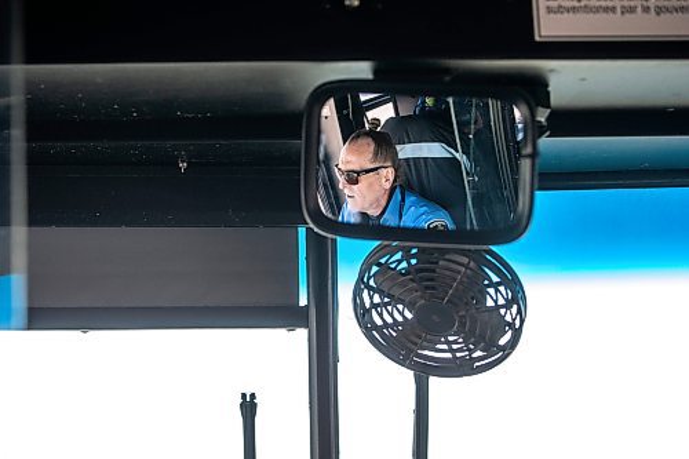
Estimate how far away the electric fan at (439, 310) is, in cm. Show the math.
Edges: (352, 305), (527, 305)
Physical size ≈ 37.6 cm
Size in the image = 527 − 352 = 175 px
Focal length ≈ 1830 px
Depth = focal length × physical size / size in the image = 1830 × 37.6 / 175 = 393.2 cm
